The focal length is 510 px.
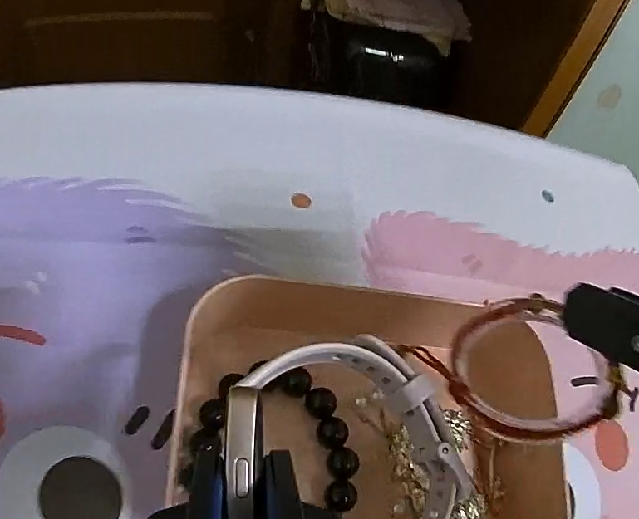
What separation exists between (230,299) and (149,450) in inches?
3.13

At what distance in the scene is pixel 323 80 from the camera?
1.098 meters

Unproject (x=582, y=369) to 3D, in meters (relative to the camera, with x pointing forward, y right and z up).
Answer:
(0.301, 0.176, -0.065)

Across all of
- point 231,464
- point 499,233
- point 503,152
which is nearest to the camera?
point 231,464

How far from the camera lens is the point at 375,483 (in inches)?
8.84

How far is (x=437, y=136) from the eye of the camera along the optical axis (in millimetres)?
392

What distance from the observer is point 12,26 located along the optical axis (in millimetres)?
1149

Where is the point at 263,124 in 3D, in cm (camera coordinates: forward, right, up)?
(35.4, -3.7, 9.7)

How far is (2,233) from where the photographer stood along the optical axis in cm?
25.9

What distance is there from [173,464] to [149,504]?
4.8cm

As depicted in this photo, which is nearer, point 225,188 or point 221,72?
point 225,188

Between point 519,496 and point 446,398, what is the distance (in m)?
0.066

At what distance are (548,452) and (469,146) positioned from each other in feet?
0.838

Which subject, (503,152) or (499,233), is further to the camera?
(503,152)

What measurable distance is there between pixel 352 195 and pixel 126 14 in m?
1.210

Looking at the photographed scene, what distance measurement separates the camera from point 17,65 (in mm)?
1241

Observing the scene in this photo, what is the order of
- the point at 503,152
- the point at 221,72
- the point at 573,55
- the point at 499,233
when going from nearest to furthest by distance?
1. the point at 499,233
2. the point at 503,152
3. the point at 573,55
4. the point at 221,72

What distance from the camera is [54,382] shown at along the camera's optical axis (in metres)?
0.219

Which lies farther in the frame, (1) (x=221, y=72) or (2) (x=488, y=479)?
(1) (x=221, y=72)

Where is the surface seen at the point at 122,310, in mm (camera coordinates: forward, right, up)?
(249, -101, -25)

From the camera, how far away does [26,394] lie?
21.1cm

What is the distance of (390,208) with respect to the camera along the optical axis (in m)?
0.334

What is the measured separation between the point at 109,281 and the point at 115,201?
5.8cm
